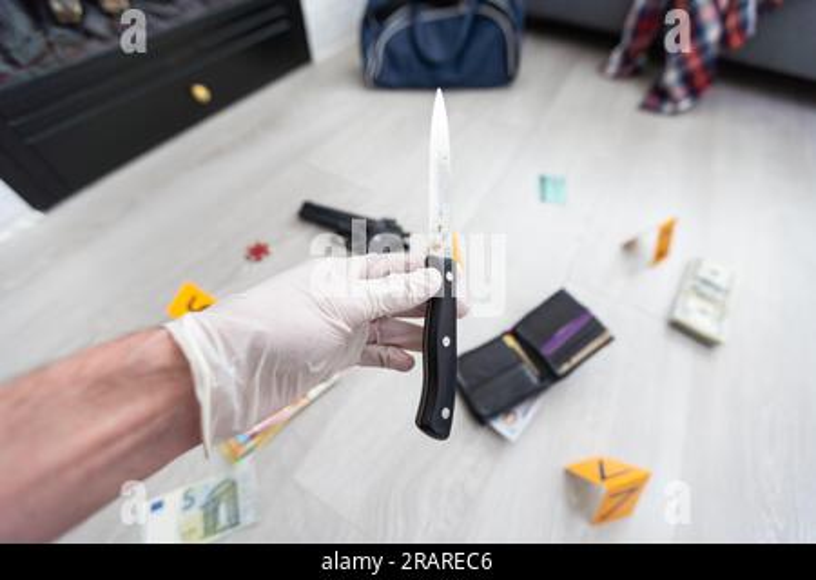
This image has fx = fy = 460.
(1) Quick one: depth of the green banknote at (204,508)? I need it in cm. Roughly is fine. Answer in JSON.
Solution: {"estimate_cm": 45}
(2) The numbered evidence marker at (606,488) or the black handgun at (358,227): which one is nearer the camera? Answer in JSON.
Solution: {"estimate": "numbered evidence marker"}
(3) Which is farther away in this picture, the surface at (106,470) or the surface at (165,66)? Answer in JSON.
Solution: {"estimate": "surface at (165,66)"}
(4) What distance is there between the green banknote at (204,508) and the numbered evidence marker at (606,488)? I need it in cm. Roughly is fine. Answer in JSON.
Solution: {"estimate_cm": 38}
